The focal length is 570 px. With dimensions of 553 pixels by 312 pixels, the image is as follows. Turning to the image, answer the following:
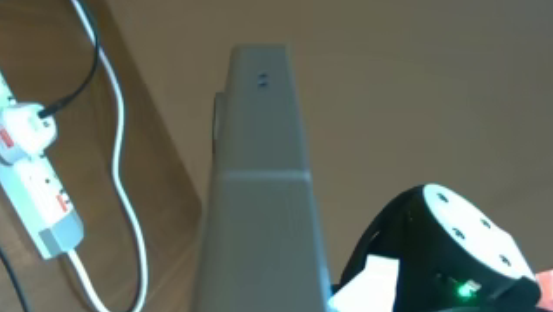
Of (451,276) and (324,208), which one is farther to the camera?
(324,208)

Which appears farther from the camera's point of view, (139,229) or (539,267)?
(539,267)

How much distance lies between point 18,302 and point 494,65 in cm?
68.9

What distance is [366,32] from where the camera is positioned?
2.754ft

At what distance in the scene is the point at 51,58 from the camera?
2.280 feet

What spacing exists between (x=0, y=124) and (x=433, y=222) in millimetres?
409

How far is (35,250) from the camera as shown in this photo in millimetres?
533

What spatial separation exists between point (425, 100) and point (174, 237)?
42.1 cm

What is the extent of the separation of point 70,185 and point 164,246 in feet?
0.607

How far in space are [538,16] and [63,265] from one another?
27.48 inches

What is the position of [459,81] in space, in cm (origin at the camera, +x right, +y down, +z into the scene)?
(26.7, -10.9, 83.6)

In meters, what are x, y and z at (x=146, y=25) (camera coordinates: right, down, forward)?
(-0.206, -0.206, 0.894)

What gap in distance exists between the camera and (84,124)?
707 millimetres

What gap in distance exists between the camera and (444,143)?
85.9 cm

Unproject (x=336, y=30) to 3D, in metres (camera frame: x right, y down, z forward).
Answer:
(0.088, -0.185, 0.845)

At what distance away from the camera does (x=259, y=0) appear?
2.801 feet

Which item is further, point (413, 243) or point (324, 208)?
point (324, 208)

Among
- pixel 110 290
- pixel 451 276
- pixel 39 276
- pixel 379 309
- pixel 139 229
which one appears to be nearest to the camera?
pixel 379 309

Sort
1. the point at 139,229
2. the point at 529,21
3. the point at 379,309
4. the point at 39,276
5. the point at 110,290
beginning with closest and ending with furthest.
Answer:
1. the point at 379,309
2. the point at 39,276
3. the point at 110,290
4. the point at 139,229
5. the point at 529,21

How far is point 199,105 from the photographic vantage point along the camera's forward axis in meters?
0.910

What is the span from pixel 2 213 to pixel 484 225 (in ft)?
1.425

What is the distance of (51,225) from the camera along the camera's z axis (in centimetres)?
53.5

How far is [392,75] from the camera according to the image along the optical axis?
848 millimetres
